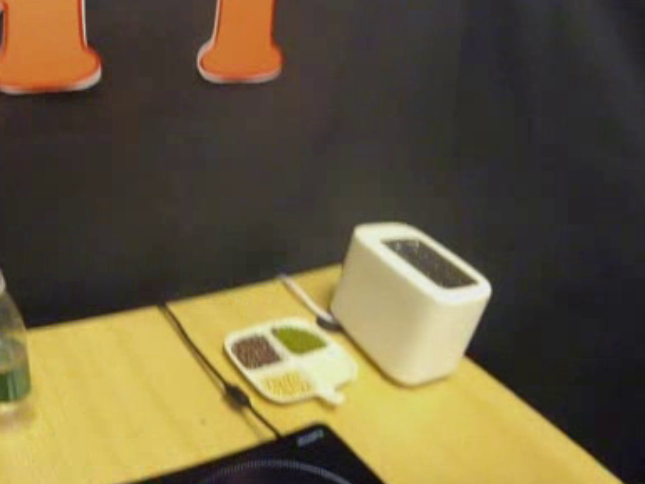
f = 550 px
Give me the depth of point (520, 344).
44.4 inches
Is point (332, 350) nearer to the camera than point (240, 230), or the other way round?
point (332, 350)
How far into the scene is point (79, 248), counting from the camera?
28.9 inches
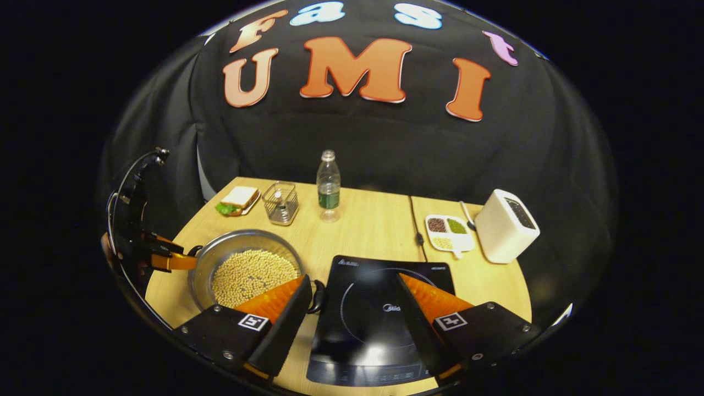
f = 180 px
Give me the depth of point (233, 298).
9.2 inches
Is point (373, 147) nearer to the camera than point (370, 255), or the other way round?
point (370, 255)
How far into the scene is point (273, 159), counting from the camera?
26.6 inches
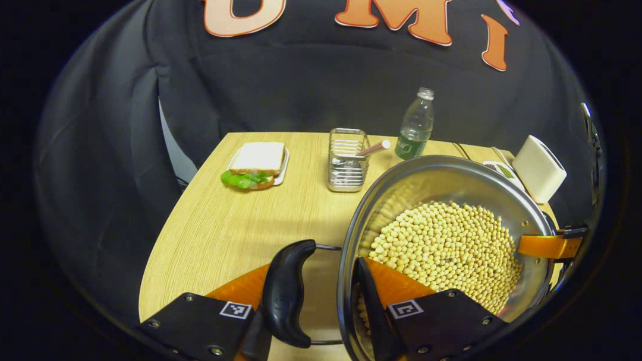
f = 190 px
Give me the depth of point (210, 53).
12.9 inches
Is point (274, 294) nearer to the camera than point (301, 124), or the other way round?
point (274, 294)
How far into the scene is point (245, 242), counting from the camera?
9.0 inches
